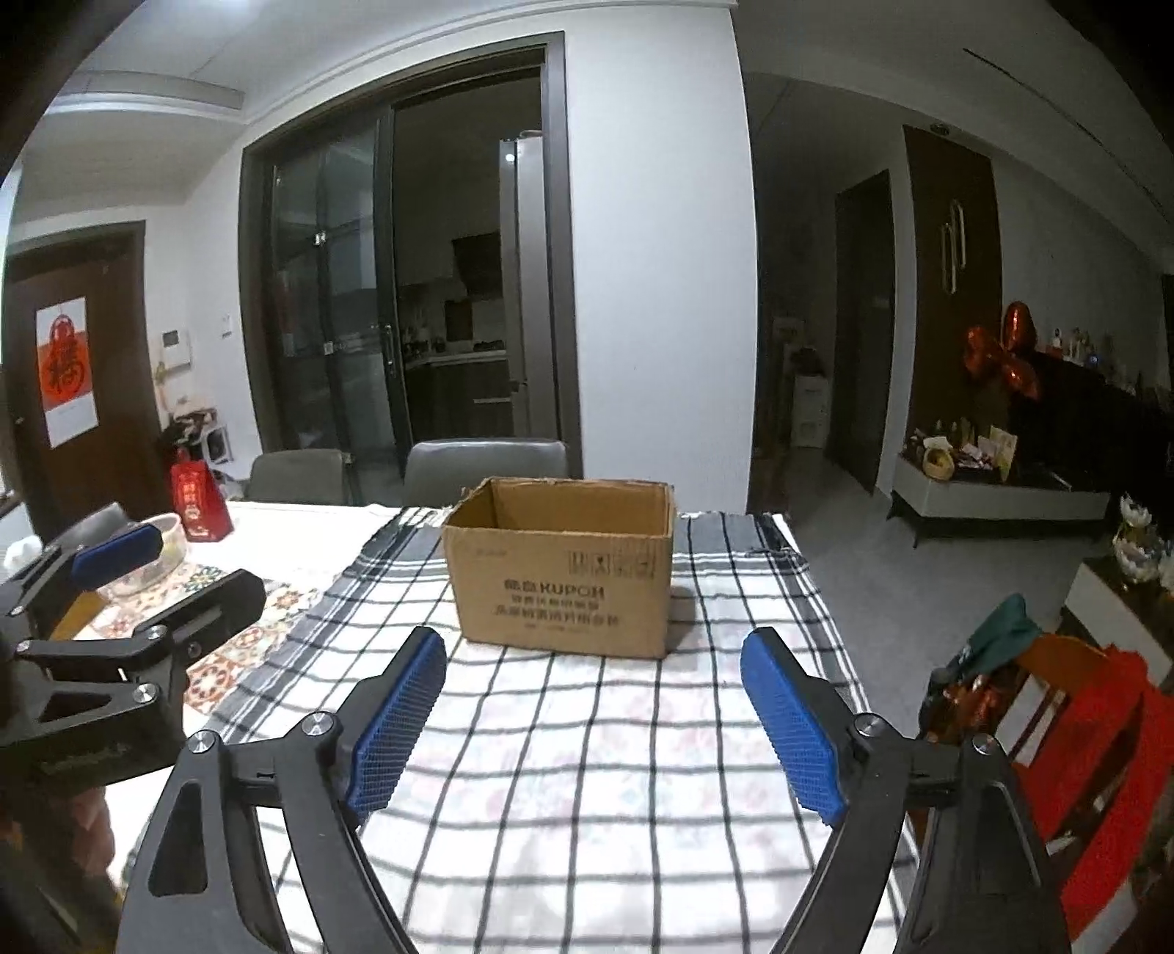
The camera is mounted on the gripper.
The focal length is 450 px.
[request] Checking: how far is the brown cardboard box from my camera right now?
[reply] Around 43.3 cm.
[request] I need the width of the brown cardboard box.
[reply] Around 22.8 cm.
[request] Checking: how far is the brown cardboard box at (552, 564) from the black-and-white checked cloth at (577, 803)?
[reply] Around 22.3 cm.
